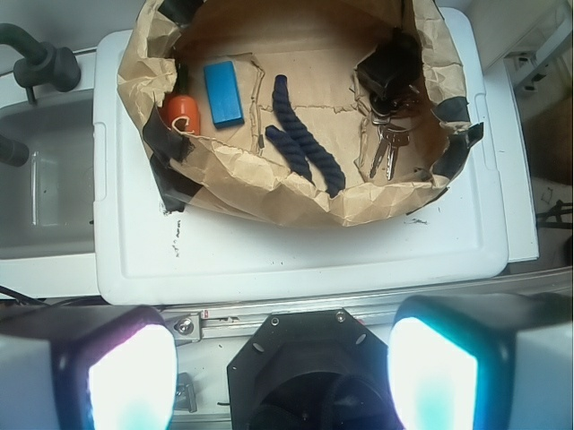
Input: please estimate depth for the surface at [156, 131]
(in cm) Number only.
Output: 18.7
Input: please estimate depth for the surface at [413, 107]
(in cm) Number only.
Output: 28.6
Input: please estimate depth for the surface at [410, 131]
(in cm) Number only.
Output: 28.8
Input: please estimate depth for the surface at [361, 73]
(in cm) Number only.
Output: 28.3
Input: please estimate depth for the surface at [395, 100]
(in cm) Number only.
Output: 28.6
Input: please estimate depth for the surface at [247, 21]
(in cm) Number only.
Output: 28.3
